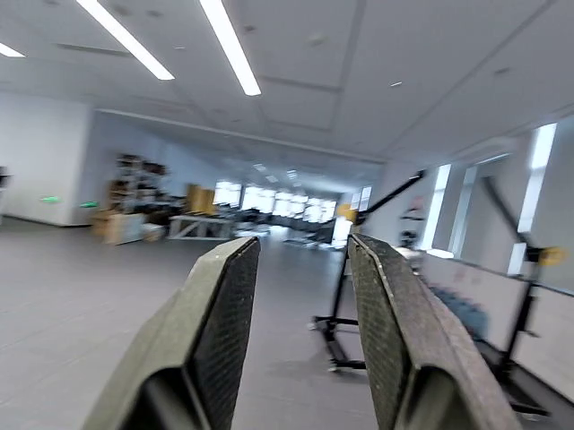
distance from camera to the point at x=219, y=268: 7 cm
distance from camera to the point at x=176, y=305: 6 cm
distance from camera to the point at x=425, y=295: 7 cm
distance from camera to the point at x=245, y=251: 8 cm
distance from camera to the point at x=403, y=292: 6 cm
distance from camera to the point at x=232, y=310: 7 cm
